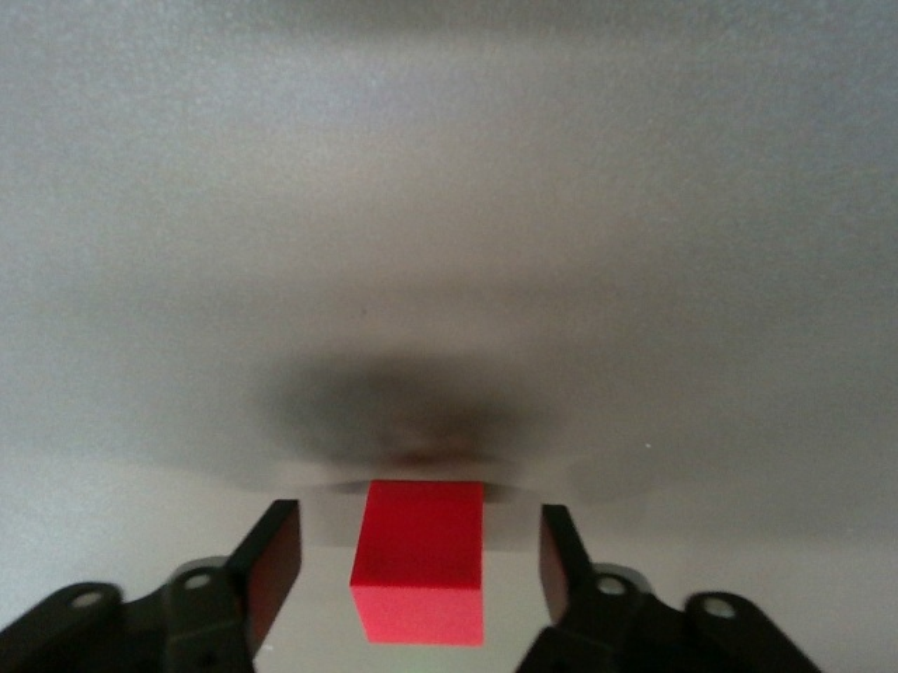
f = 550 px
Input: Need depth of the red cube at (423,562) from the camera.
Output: about 13.2 cm
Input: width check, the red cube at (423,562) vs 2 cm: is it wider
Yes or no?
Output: yes
